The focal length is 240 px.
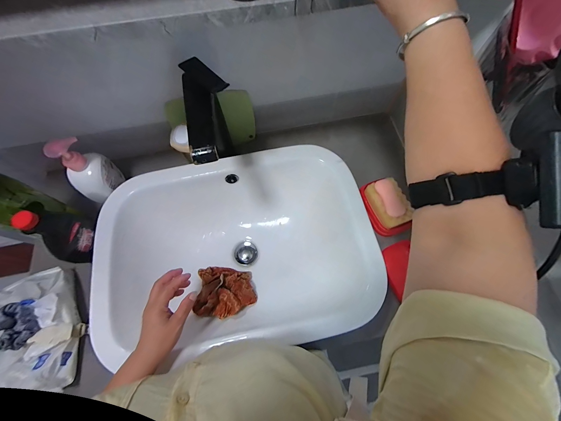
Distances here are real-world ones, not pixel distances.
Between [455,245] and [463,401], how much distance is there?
110 millimetres

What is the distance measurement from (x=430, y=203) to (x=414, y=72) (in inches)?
4.78

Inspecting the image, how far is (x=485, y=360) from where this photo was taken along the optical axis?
145mm

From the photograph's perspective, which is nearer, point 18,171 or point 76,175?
point 76,175

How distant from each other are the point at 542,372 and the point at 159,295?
17.35 inches

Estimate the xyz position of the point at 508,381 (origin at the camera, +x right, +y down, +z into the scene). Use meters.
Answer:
(0.131, 0.098, 0.138)

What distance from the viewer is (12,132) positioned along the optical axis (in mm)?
515

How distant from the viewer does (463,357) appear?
15.0 centimetres

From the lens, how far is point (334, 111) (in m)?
0.633

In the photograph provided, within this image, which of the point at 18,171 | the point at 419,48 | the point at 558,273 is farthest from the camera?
the point at 18,171

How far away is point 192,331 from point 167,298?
13.3 cm

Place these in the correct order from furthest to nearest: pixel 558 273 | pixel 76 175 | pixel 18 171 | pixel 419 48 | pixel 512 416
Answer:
pixel 18 171
pixel 76 175
pixel 558 273
pixel 419 48
pixel 512 416

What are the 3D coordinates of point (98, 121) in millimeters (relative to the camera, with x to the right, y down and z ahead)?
(-465, -226, 614)

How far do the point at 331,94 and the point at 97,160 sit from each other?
555 millimetres

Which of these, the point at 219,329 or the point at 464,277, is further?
the point at 219,329

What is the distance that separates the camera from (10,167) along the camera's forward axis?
1.933ft

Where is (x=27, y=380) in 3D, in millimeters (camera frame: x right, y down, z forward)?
(-447, 301, 426)

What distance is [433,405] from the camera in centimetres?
14.5

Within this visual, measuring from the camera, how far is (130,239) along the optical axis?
54.7 centimetres

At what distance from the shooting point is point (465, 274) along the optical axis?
0.195m

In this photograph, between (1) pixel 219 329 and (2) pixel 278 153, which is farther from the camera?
(2) pixel 278 153

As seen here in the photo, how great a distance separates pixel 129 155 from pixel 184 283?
397mm

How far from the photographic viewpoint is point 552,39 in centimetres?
29.6
